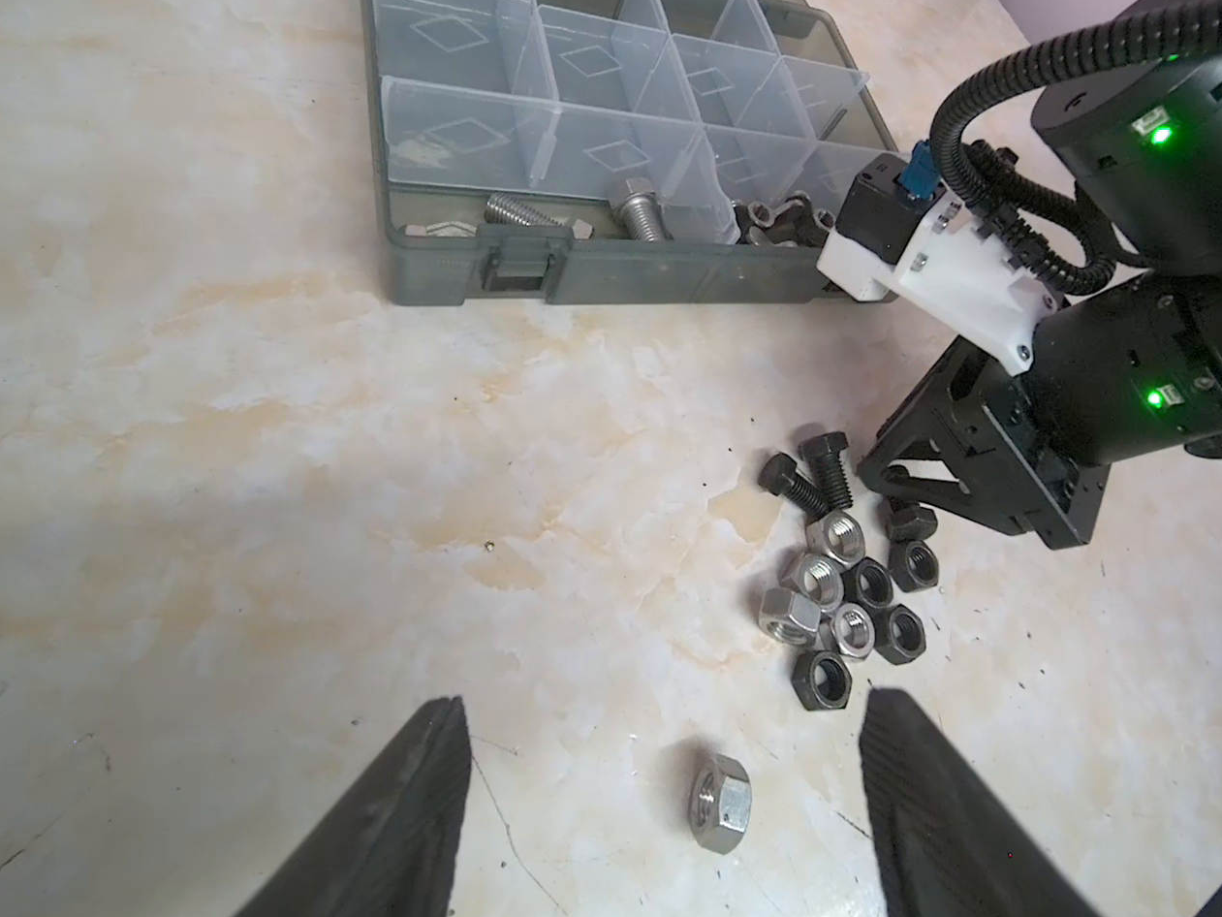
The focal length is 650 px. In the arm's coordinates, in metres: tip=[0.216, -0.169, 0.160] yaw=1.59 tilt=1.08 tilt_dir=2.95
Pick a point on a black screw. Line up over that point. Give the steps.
Black screw: at (782, 482)
Going straight down, the gripper lands at: (487, 785)
Offset right in the image: about 0.115 m
Offset up in the image: about 0.110 m
Image right, in the arm's axes = (cos(yaw), sin(yaw)) = (cos(1.59), sin(1.59)) = (-0.019, 1.000)
Image up, in the arm's axes = (-sin(yaw), cos(yaw)) = (-1.000, -0.019)
Move = offset right * image right + offset up * image up = 0.115 * (-0.019, 1.000) + 0.110 * (-1.000, -0.019) = (-0.112, 0.113) m
Goal = tip + move = (0.216, -0.169) + (-0.112, 0.113) = (0.104, -0.056) m
Length of the move = sqrt((-0.112)^2 + 0.113^2) = 0.159 m
Already lined up (within 0.02 m)? 0.159 >= 0.02, so no
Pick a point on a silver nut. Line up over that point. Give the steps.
Silver nut: at (724, 793)
Going straight down, the gripper lands at: (487, 785)
Offset right in the image: about 0.075 m
Offset up in the image: about -0.002 m
Image right, in the arm's axes = (cos(yaw), sin(yaw)) = (cos(1.59), sin(1.59)) = (-0.019, 1.000)
Image up, in the arm's axes = (-sin(yaw), cos(yaw)) = (-1.000, -0.019)
Move = offset right * image right + offset up * image up = 0.075 * (-0.019, 1.000) + (-0.002) * (-1.000, -0.019) = (0.001, 0.075) m
Goal = tip + move = (0.216, -0.169) + (0.001, 0.075) = (0.217, -0.094) m
Length of the move = sqrt(0.001^2 + 0.075^2) = 0.075 m
Already lined up (within 0.02 m)? 0.075 >= 0.02, so no
